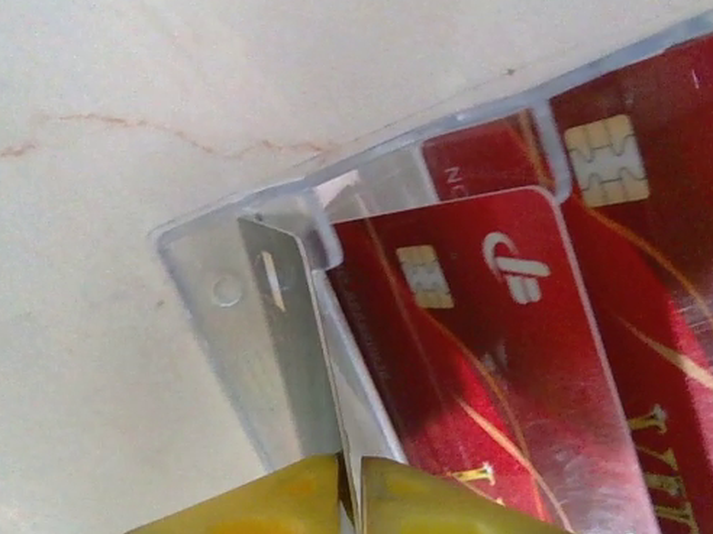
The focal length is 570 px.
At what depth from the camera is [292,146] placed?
0.131m

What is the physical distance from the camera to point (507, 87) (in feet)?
0.464

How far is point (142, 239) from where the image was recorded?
126mm

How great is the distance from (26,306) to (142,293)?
24mm

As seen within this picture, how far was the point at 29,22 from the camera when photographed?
0.114 metres

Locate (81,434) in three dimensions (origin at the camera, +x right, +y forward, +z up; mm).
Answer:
(-64, 129, -39)

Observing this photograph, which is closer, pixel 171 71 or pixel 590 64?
pixel 171 71

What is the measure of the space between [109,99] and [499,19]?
0.301 ft

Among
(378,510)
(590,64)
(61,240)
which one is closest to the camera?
(378,510)

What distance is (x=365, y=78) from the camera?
132 millimetres

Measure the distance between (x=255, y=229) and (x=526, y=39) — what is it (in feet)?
0.264

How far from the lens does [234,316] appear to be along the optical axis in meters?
0.133

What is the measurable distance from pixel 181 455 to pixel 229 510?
2.77 inches

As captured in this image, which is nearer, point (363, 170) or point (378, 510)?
point (378, 510)

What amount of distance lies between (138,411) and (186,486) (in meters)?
0.023

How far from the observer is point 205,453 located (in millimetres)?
136

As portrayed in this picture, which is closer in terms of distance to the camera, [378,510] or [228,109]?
[378,510]

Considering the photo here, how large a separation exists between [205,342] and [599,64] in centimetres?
12.0

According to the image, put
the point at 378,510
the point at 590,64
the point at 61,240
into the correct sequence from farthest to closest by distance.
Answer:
the point at 590,64 → the point at 61,240 → the point at 378,510

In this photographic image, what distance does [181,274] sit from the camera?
12.9 centimetres

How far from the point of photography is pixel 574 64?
0.475 ft

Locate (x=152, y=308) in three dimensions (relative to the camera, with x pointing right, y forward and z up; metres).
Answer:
(-0.046, 0.128, -0.010)

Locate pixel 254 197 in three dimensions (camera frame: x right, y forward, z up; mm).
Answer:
(-23, 130, 16)
